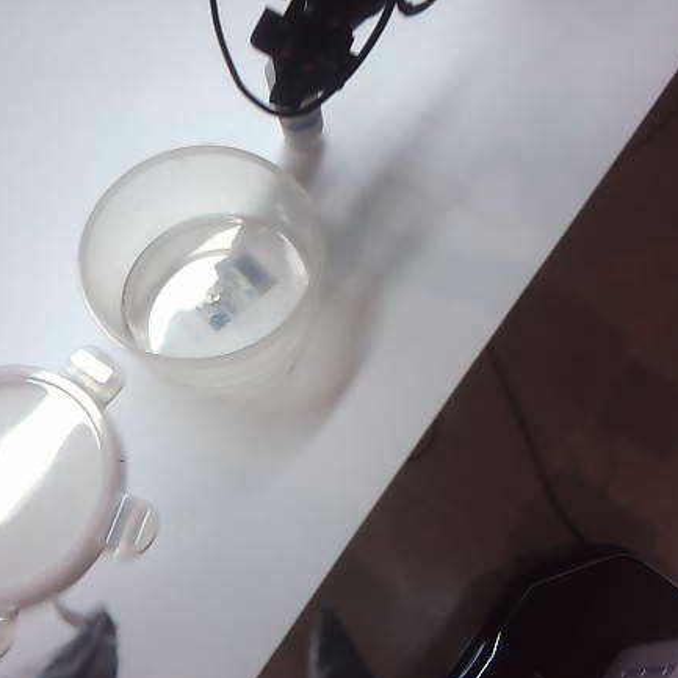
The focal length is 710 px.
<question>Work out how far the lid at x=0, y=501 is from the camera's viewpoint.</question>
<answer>18.5 inches</answer>
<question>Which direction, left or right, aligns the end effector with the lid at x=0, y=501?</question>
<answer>left</answer>
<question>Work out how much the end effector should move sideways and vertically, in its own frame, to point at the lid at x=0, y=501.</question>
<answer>left 7.1 inches / down 9.3 inches</answer>
